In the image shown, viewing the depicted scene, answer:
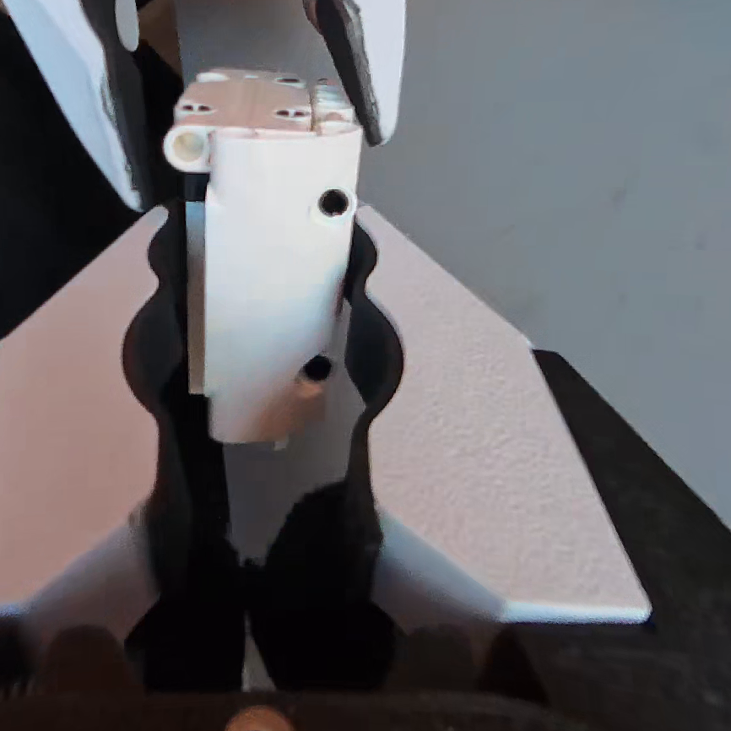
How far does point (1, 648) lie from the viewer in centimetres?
6.0

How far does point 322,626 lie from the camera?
199 millimetres

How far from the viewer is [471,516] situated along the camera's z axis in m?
0.076

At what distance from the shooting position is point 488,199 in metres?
0.192

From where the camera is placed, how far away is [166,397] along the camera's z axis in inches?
10.41

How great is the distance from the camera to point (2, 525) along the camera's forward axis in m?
0.068
